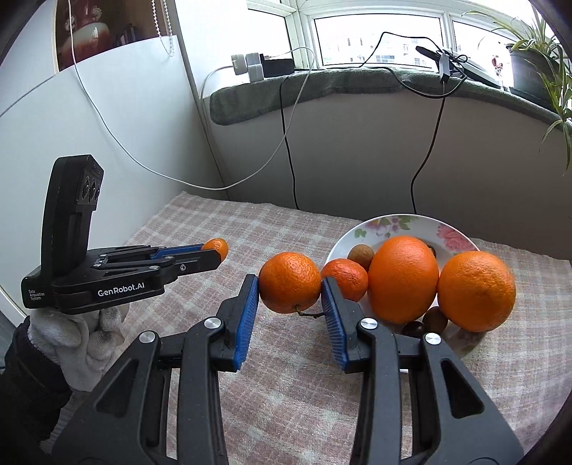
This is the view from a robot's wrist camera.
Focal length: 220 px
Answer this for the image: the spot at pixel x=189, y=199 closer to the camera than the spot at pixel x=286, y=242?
No.
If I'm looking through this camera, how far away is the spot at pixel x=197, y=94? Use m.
0.446
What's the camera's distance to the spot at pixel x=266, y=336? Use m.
0.194
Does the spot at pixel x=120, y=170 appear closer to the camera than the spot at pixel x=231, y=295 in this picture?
No.
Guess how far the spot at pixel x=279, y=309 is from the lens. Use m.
0.112
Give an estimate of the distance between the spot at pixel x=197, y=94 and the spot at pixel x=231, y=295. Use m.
0.485
